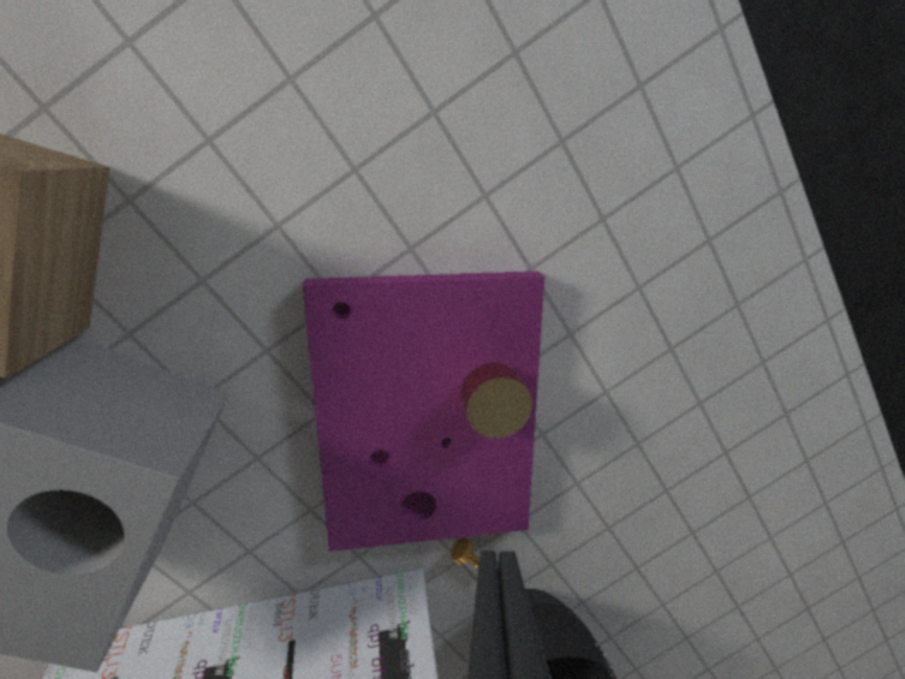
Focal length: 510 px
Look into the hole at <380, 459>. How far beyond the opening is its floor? 0.4 cm
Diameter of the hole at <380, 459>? 0.9 cm
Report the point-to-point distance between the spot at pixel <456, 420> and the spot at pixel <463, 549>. 7.3 cm
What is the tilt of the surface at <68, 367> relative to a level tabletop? 90°
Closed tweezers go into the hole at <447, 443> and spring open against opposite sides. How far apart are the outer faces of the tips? 0.5 cm
